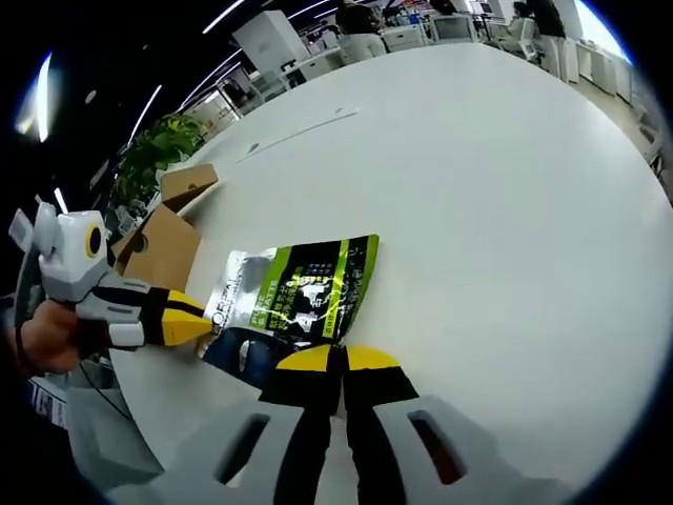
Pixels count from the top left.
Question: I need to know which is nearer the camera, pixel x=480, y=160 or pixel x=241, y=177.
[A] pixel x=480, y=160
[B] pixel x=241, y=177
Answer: A

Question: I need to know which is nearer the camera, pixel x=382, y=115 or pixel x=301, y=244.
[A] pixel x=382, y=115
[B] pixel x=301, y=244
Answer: B

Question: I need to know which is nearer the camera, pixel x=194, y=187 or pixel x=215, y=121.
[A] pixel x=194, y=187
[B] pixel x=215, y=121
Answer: A

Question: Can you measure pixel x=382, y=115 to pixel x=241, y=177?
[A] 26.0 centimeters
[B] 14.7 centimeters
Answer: A

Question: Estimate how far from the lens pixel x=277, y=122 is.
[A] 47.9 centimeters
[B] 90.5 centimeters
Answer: A

